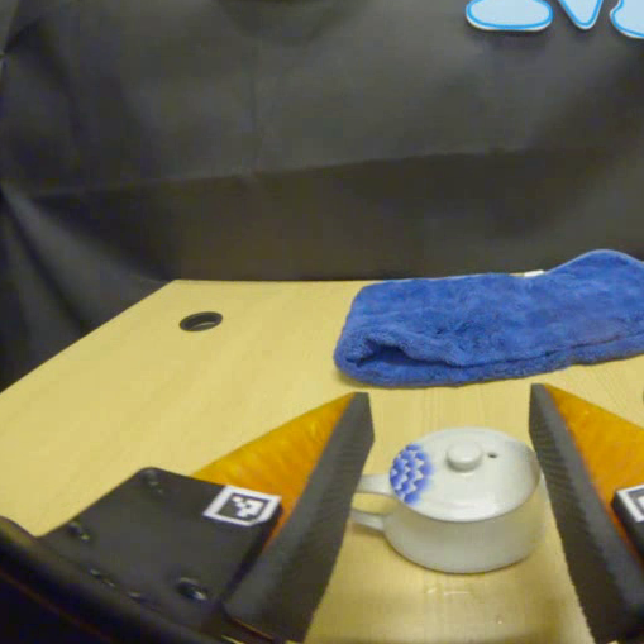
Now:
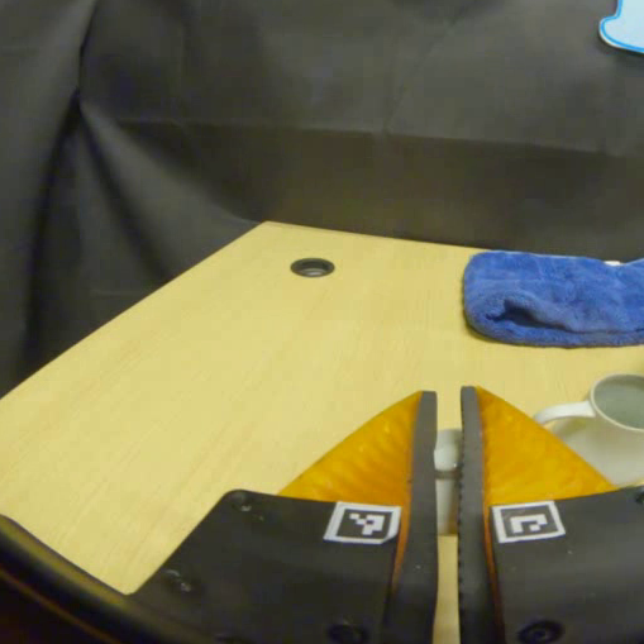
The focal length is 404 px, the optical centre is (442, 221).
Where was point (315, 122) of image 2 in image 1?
[191, 170]
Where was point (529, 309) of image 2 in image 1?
[398, 346]
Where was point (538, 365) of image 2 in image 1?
[411, 411]
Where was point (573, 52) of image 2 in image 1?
[443, 46]
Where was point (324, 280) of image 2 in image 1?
[209, 333]
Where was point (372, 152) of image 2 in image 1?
[250, 192]
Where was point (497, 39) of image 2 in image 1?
[354, 50]
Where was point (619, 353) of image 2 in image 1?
[524, 385]
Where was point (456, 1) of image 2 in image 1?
[305, 19]
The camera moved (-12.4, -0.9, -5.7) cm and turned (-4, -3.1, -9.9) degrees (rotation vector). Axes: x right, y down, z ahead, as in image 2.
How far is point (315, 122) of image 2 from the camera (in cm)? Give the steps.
Match in image 1: (191, 170)
Lens distortion: too large to triangulate
Depth by eye ≈ 57.1 cm
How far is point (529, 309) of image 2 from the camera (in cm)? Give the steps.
Match in image 1: (398, 346)
Lens distortion: too large to triangulate
Depth by eye ≈ 39.5 cm
